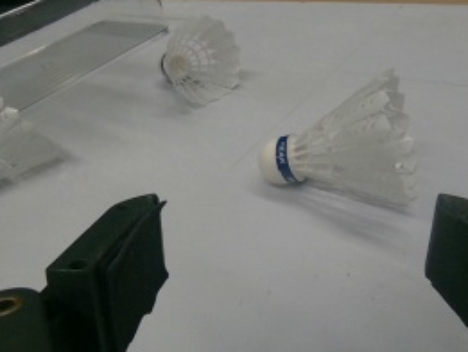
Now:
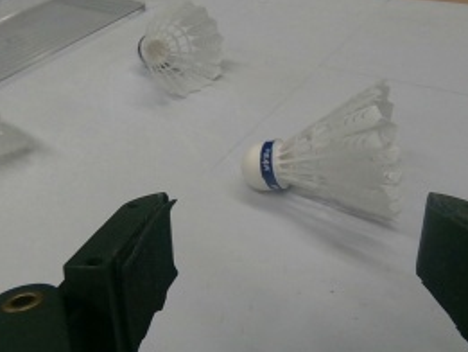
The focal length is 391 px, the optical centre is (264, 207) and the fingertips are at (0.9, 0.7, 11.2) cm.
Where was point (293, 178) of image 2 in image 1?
[308, 169]
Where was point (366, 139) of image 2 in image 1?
[376, 122]
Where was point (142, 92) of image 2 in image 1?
[165, 104]
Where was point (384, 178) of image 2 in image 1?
[398, 168]
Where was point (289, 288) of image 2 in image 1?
[306, 273]
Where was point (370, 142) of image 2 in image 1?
[379, 125]
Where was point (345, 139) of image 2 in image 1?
[356, 125]
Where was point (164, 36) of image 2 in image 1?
[184, 51]
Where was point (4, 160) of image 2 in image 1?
[38, 170]
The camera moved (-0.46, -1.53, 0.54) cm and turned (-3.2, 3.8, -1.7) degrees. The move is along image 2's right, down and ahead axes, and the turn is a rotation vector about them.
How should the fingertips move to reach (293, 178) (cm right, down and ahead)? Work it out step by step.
In image 1: (308, 169)
Lens distortion: small
Without the rotation = (308, 169) rotated by (3.2, -3.8, 1.7) degrees = (284, 148)
Disparity in y = 148 - 178 = -30 px
Pixels from centre = 148 - 207 = -59 px
Depth = (focal length * move down - pixels from centre * move ahead) / disparity = (391 * (-1.53) - (-59) * 0.54) / (-30) = (-598.23 - (-31.86)) / (-30) = -566.37 / (-30) = 18.9 cm
Right of the camera = (x - centre x) * depth / focal length = (293 - 264) * 18.9 / 391 = 1.4 cm
Down from the camera = (y - centre y) * depth / focal length = (178 - 207) * 18.9 / 391 = -1.4 cm
Offset = (right, down, depth) - fingertips = (1.4, -1.4, 18.9) - (0.9, 0.7, 11.2) = (0.5, -2.1, 7.7) cm
Is that point where the fingertips would close? no
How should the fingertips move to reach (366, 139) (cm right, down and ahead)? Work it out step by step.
In image 1: (376, 122)
Lens distortion: small
Without the rotation = (376, 122) rotated by (3.2, -3.8, 1.7) degrees = (352, 103)
Disparity in y = 103 - 139 = -36 px
Pixels from centre = 103 - 207 = -104 px
Depth = (focal length * move down - pixels from centre * move ahead) / disparity = (391 * (-1.53) - (-104) * 0.54) / (-36) = (-598.23 - (-56.16)) / (-36) = -542.07 / (-36) = 15.1 cm
Right of the camera = (x - centre x) * depth / focal length = (366 - 264) * 15.1 / 391 = 3.9 cm
Down from the camera = (y - centre y) * depth / focal length = (139 - 207) * 15.1 / 391 = -2.6 cm
Offset = (right, down, depth) - fingertips = (3.9, -2.6, 15.1) - (0.9, 0.7, 11.2) = (3.0, -3.3, 3.9) cm
Is that point where the fingertips would close? no
